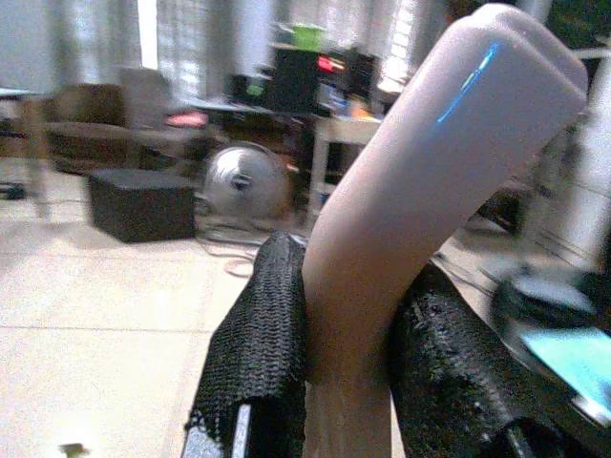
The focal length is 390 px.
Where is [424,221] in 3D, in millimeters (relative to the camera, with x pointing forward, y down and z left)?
(65, -1, -20)

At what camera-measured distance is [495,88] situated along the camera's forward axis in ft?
0.203

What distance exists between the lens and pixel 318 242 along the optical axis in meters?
0.073

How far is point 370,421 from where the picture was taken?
83 mm

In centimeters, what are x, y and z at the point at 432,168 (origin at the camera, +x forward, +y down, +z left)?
(6.4, -0.9, -2.1)

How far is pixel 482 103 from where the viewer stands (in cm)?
6.2

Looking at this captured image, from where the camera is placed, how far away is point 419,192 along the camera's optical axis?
0.065m

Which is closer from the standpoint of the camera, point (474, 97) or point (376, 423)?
point (474, 97)

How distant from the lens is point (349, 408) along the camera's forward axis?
0.264 feet

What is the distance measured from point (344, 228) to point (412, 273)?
0.57 inches

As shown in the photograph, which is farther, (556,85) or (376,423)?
(376,423)

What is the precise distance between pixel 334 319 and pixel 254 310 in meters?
0.016

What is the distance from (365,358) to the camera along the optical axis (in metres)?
0.075

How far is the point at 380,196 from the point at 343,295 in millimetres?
19

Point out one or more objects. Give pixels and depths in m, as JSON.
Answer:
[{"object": "dustpan grip", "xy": [420, 200], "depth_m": 0.065}]

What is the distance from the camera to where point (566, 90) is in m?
0.063
